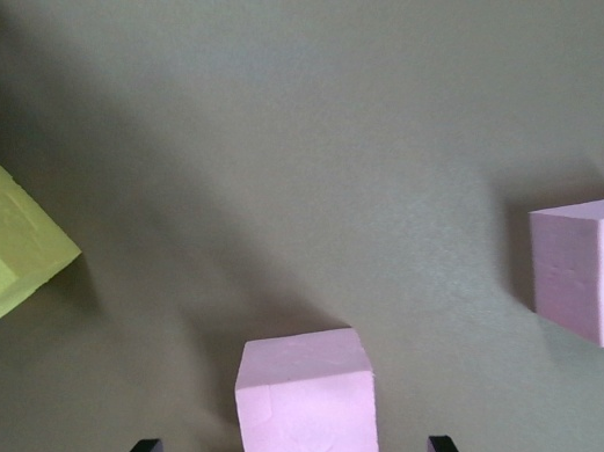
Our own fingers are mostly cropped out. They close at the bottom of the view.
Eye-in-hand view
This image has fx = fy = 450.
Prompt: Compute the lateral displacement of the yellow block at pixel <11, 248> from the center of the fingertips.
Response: That's 120 mm to the left.

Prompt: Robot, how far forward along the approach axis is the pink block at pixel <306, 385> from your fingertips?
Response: 38 mm along the approach axis.

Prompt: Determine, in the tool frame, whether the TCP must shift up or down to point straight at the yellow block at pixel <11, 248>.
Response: The gripper should go up.

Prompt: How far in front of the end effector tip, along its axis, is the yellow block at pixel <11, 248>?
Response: Approx. 31 mm.

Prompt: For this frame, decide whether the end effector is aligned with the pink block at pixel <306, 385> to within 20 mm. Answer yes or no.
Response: Yes.

